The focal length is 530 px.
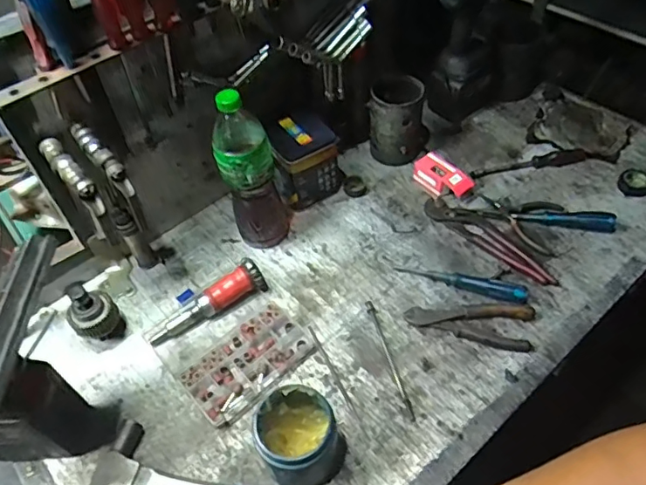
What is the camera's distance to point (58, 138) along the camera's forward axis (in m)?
0.668

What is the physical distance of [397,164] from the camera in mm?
944

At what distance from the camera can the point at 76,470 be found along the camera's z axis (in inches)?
25.98

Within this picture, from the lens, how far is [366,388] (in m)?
0.701

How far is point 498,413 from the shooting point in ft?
2.187

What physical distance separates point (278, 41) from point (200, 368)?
47.2 cm

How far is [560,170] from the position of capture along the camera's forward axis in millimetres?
929

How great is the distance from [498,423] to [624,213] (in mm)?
435

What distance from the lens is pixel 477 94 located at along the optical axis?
3.332 feet

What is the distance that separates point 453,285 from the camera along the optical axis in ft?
2.582

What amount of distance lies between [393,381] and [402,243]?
0.778 ft

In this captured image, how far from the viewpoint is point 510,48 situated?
3.246 feet

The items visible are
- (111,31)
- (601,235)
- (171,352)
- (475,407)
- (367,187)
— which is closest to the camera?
(111,31)

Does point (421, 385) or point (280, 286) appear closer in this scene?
point (421, 385)

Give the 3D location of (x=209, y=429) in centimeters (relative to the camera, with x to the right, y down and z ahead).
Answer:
(-14.7, 24.2, 68.1)

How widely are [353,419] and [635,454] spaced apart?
1.276 feet

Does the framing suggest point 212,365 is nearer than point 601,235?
Yes

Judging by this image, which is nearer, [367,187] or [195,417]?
[195,417]

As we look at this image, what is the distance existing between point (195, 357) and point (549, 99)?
0.806 m

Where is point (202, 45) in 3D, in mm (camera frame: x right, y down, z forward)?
(-171, -281, 753)

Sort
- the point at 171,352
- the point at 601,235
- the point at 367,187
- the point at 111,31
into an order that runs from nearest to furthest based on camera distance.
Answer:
1. the point at 111,31
2. the point at 171,352
3. the point at 601,235
4. the point at 367,187

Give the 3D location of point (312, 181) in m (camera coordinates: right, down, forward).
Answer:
(-0.017, -0.101, 0.875)

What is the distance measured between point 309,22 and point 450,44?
0.266m
